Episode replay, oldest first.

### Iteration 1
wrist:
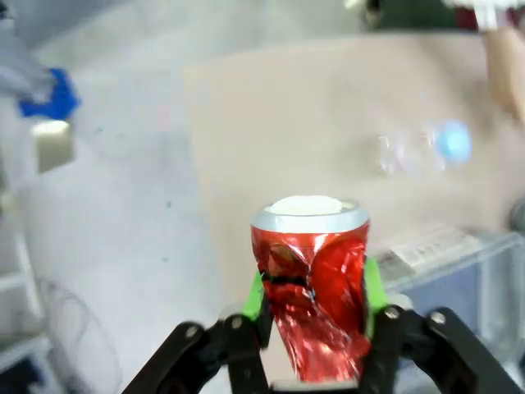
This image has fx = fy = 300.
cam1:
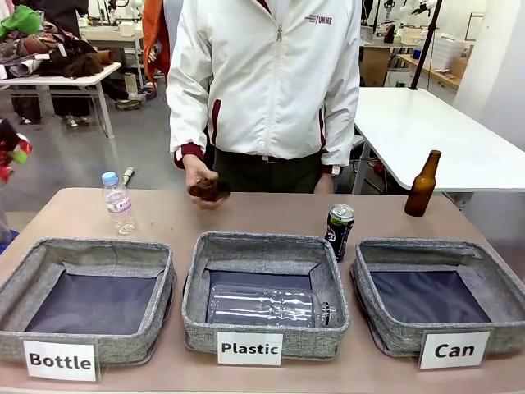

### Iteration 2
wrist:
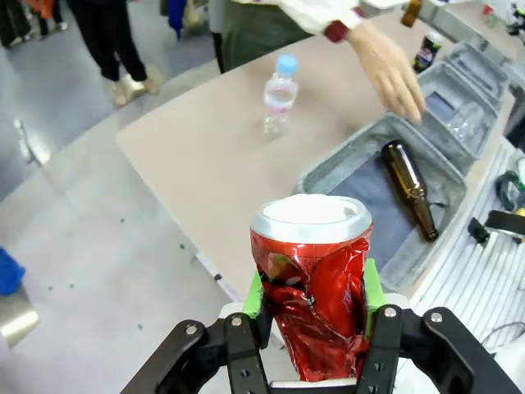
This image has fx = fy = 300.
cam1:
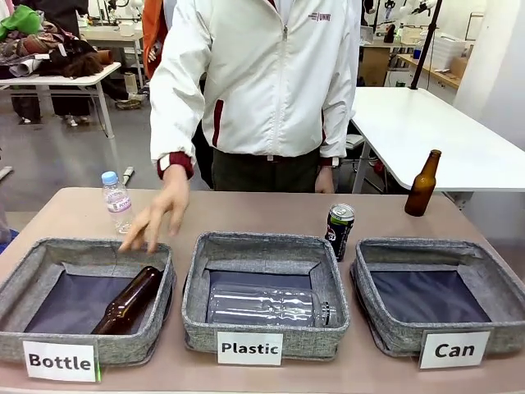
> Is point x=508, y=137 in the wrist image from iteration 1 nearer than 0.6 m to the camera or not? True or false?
true
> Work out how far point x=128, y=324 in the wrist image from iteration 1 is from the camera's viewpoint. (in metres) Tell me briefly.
1.279 m.
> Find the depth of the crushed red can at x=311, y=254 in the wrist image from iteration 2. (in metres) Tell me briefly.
0.105 m, roughly.
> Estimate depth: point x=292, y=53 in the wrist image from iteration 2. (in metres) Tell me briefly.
0.708 m from the camera.
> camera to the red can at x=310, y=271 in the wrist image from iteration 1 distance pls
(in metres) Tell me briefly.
Roughly 0.109 m.
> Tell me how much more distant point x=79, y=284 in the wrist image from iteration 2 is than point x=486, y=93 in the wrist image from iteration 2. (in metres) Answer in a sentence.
Point x=79, y=284 in the wrist image from iteration 2 sits 0.606 m further back.
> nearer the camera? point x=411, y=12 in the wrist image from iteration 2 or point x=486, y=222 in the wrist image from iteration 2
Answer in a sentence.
Point x=486, y=222 in the wrist image from iteration 2 is closer.
